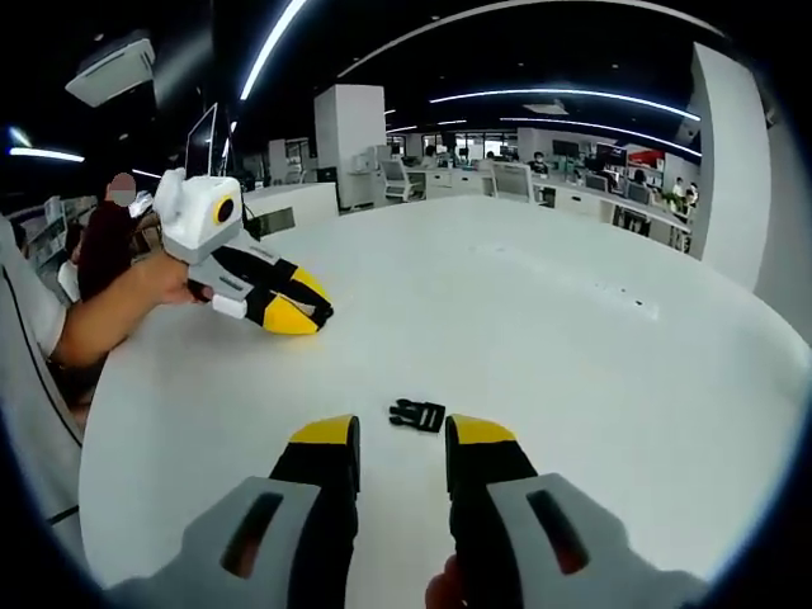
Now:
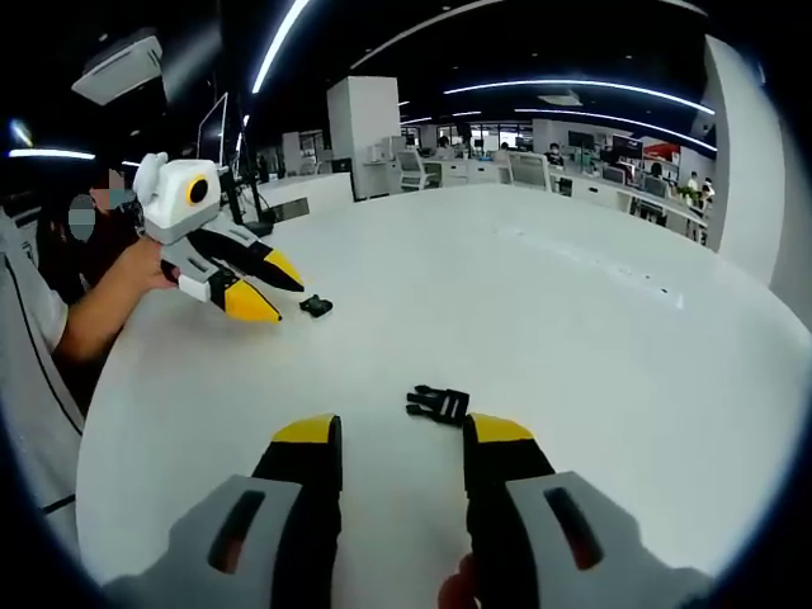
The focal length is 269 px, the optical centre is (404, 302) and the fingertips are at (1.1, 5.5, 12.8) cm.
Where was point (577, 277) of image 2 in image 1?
[555, 293]
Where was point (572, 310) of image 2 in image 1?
[549, 326]
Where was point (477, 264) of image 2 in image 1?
[458, 281]
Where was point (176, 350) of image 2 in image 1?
[184, 361]
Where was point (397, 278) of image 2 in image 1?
[383, 295]
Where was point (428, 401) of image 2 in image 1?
[408, 413]
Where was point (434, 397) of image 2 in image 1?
[414, 409]
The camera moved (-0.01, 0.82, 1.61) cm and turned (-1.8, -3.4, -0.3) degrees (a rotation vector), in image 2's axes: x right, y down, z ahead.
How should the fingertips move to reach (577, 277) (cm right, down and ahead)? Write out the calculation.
Match in image 1: (555, 293)
Lens distortion: too large to triangulate
Depth by eye ≈ 24.9 cm
Right of the camera ≈ 18.9 cm
Down from the camera ≈ -2.8 cm
Offset = (right, down, depth) - fingertips = (18.9, -2.8, 24.9) - (1.1, 5.5, 12.8) = (17.8, -8.3, 12.1) cm
If I closed now, would that point be between the fingertips? no
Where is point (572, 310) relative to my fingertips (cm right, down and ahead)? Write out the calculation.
Match in image 1: (549, 326)
Lens distortion: too large to triangulate
Depth by eye ≈ 20.0 cm
Right of the camera ≈ 14.6 cm
Down from the camera ≈ 0.7 cm
Offset = (right, down, depth) - fingertips = (14.6, 0.7, 20.0) - (1.1, 5.5, 12.8) = (13.5, -4.8, 7.2) cm
If I closed now, would that point be between the fingertips? no
